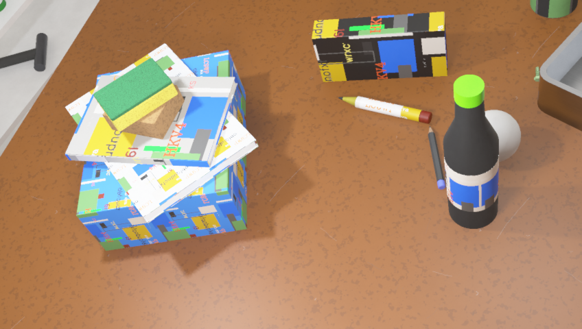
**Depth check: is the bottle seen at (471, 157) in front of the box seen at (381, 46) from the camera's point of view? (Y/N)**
Y.

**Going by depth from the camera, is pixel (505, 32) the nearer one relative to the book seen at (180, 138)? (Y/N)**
N.

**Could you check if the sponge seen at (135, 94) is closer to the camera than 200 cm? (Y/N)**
Y.

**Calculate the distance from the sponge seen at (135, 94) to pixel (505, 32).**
54.3 cm.

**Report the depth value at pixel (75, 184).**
108.7 cm.

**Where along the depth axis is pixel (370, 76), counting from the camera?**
107.6 cm.

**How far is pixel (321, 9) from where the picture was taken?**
119.4 cm.

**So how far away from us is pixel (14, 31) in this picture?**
189.7 cm.

